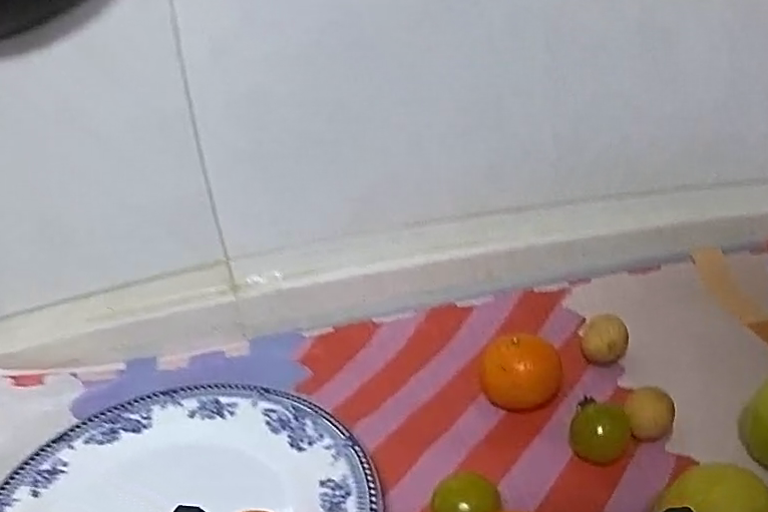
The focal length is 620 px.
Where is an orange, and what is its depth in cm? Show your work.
Pixel: (519, 370)
Edges: (480, 372), (561, 372)
Span in the image = 561 − 480 = 81 px
Physical span ≈ 4.1 cm
Depth = focal length × physical span ÷ span in the image = 620 × 4.1 ÷ 81 = 31.4 cm
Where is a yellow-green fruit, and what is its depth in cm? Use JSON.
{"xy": [731, 501], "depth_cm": 19.5}
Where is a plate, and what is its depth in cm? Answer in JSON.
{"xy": [85, 501], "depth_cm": 27.9}
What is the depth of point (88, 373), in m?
0.365
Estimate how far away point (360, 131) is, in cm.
34.7
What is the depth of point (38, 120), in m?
0.297
